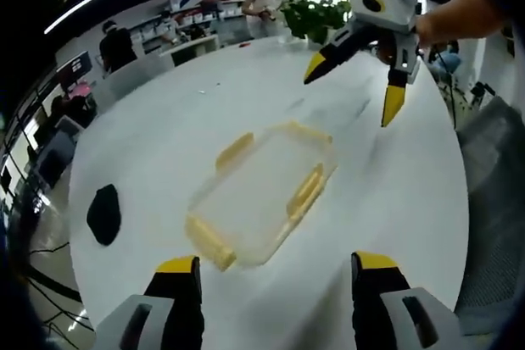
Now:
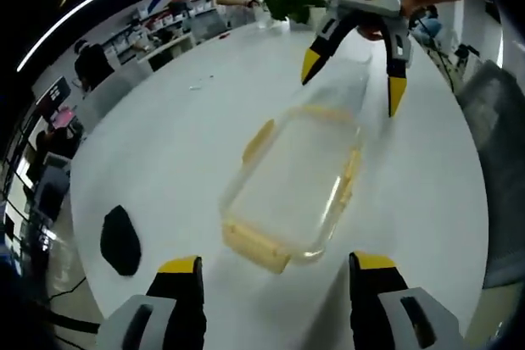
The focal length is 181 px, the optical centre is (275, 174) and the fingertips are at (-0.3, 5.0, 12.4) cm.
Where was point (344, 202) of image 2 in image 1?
[296, 218]
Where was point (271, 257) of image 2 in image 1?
[218, 253]
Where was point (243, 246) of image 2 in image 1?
[199, 240]
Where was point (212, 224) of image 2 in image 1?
[181, 217]
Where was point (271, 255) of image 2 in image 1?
[218, 252]
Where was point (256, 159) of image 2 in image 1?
[229, 168]
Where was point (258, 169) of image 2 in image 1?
[229, 178]
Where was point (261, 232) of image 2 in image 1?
[214, 230]
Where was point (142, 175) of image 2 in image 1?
[137, 161]
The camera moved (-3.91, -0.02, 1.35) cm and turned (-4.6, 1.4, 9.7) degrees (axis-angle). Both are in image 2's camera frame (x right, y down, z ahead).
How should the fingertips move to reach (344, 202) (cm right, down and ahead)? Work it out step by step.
In image 1: (296, 218)
Lens distortion: too large to triangulate
Depth ≈ 15.1 cm
Right of the camera ≈ 6.1 cm
Down from the camera ≈ 2.5 cm
From the fingertips = (right, down, depth) - fingertips = (6.1, 2.5, 15.1) - (-0.3, 5.0, 12.4) = (6.4, -2.5, 2.7) cm
Would the fingertips close on that exact spot? no
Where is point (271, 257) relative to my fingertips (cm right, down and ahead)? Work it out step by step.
In image 1: (218, 253)
Lens distortion: too large to triangulate
Depth ≈ 13.5 cm
Right of the camera ≈ -0.3 cm
Down from the camera ≈ 6.7 cm
From the fingertips = (right, down, depth) - fingertips = (-0.3, 6.7, 13.5) - (-0.3, 5.0, 12.4) = (0.0, 1.7, 1.1) cm
Would the fingertips close on that exact spot? maybe
